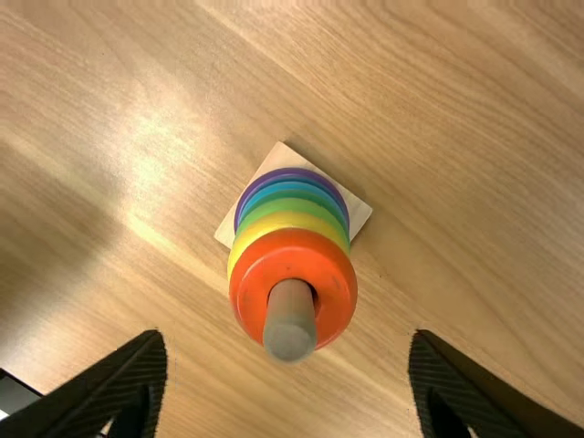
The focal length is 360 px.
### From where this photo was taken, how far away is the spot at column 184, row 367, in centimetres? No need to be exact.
30

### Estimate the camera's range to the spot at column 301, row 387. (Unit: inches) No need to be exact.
12

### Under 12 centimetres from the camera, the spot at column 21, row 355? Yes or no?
no

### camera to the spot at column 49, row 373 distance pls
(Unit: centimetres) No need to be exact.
30

